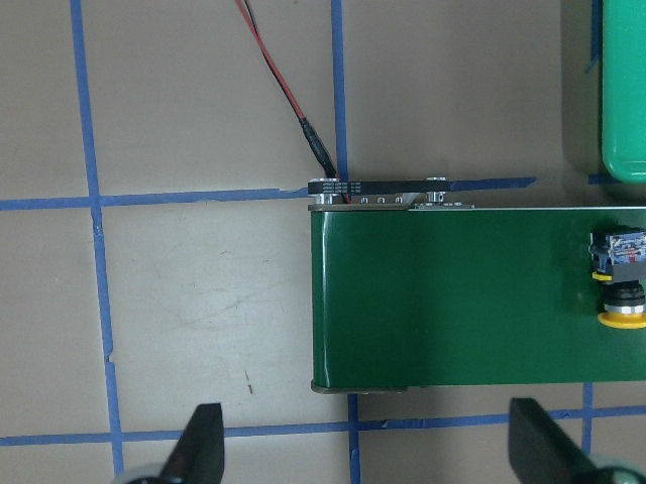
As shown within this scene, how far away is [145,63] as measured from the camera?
1.413ft

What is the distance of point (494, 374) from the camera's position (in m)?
0.39

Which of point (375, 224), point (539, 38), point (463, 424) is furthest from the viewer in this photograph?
point (463, 424)

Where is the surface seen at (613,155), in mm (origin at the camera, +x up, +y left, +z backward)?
(80, -262, -425)

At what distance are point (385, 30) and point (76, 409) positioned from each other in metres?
0.47

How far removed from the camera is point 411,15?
0.43 meters

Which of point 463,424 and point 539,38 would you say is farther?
point 463,424

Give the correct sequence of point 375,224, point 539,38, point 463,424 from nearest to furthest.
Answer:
point 375,224 < point 539,38 < point 463,424

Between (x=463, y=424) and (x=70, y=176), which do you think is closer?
(x=70, y=176)

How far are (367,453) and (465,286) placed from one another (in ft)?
0.69

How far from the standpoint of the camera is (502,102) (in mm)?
440

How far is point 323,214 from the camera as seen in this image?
377 millimetres

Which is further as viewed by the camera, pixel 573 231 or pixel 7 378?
pixel 7 378

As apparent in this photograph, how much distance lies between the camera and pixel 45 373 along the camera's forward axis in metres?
0.46

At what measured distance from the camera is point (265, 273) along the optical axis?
454 millimetres

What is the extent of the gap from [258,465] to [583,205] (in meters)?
0.41

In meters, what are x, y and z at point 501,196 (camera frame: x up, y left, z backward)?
(0.046, -0.168, -0.450)

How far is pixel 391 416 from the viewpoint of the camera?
1.547 feet

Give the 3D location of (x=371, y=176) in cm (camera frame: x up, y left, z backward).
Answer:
(6.4, -4.4, -44.6)

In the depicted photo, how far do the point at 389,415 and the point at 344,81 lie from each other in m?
0.33

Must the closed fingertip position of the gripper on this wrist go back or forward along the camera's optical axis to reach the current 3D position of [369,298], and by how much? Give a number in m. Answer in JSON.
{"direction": "forward", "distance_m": 0.225}

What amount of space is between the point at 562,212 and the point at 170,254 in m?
0.35

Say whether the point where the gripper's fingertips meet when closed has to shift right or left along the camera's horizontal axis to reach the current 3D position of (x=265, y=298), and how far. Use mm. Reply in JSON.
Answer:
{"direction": "left", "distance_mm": 71}

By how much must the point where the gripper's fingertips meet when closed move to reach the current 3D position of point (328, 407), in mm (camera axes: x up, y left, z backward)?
(-107, 10, -309)

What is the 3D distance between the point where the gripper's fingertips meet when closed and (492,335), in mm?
263

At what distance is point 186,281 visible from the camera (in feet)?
1.49

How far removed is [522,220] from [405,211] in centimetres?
9.7
